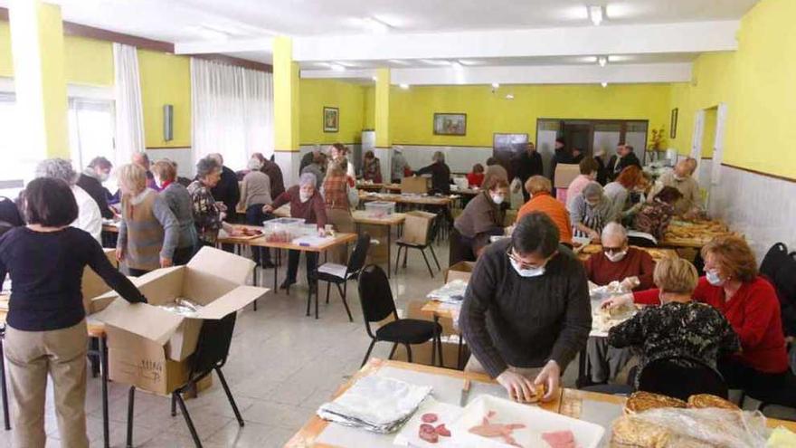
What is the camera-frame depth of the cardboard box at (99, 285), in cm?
324.8
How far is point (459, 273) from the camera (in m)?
4.246
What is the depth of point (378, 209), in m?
7.262
